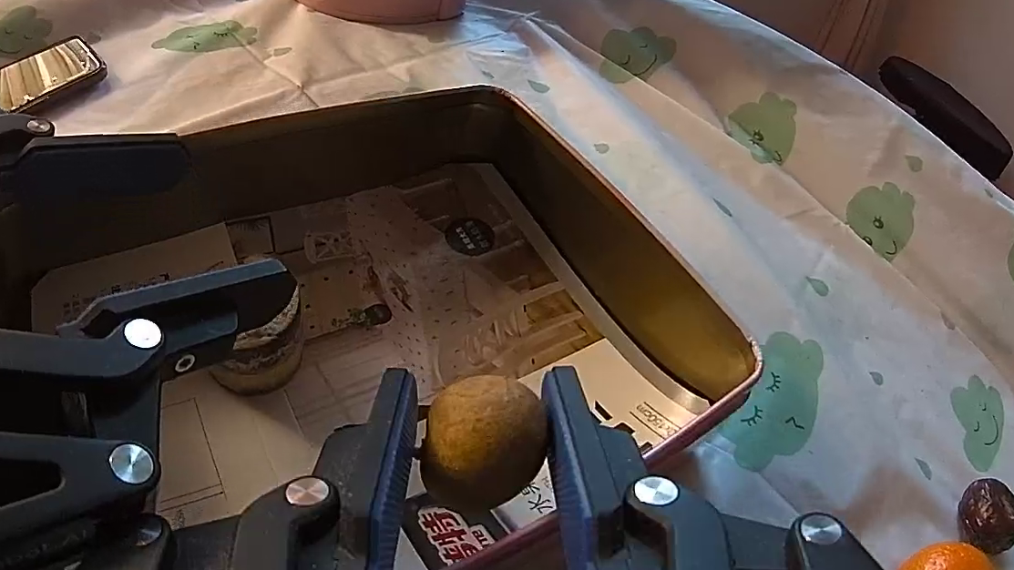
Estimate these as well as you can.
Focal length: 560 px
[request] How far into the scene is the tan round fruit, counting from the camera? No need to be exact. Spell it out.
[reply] ten centimetres
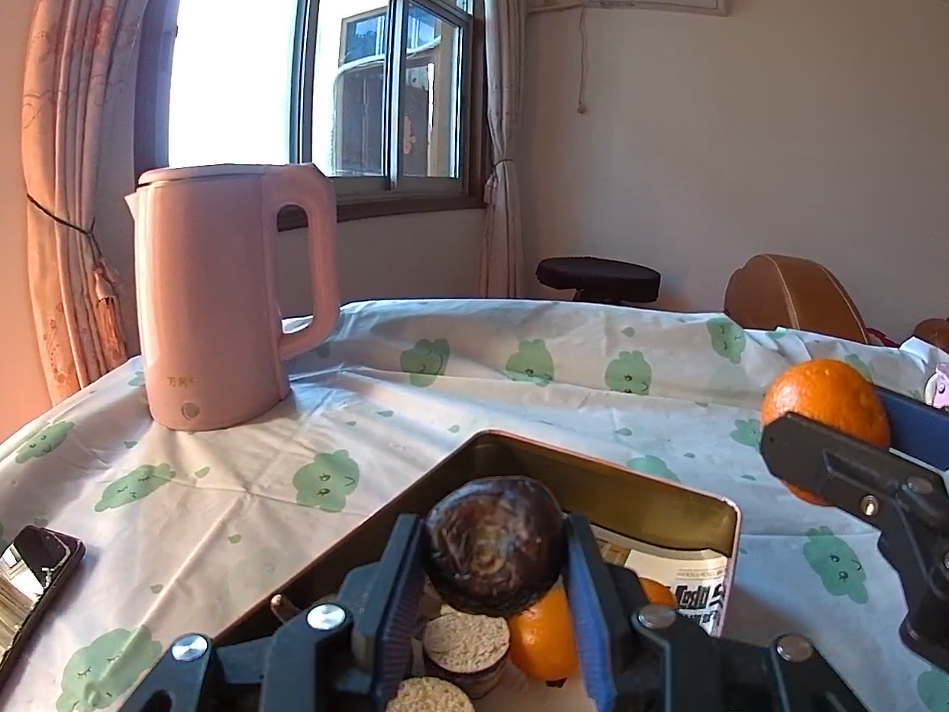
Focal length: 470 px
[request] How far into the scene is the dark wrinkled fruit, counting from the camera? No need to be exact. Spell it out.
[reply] ten centimetres
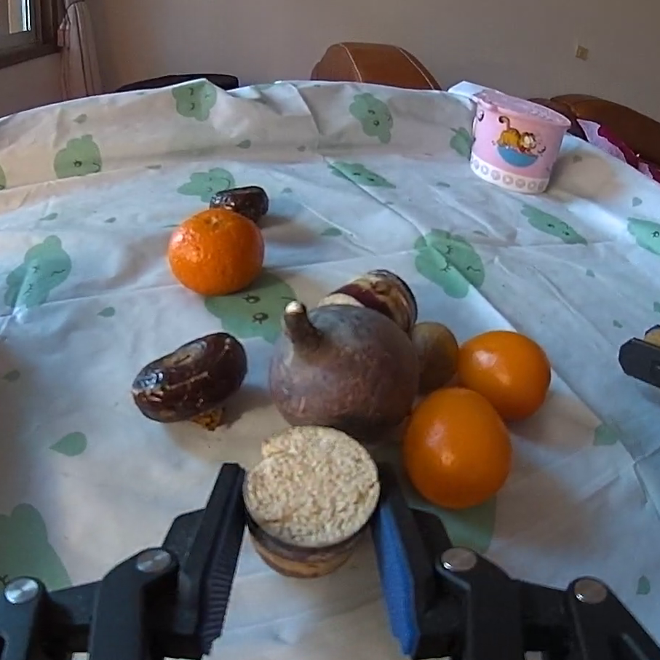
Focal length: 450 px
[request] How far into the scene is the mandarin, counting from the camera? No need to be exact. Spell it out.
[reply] nineteen centimetres
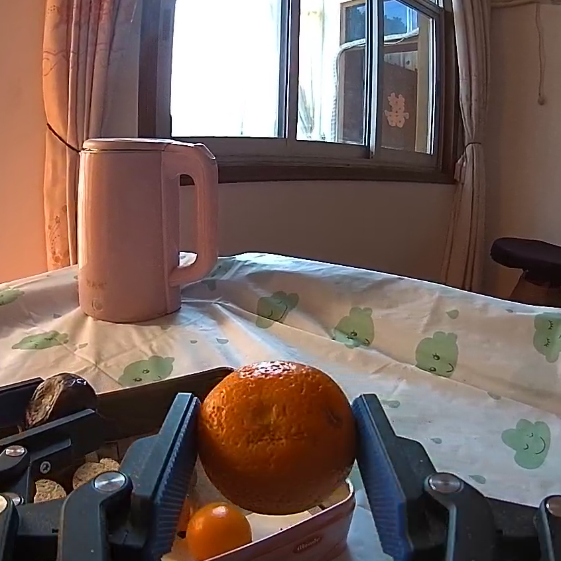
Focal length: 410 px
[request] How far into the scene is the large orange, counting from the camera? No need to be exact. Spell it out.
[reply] ten centimetres
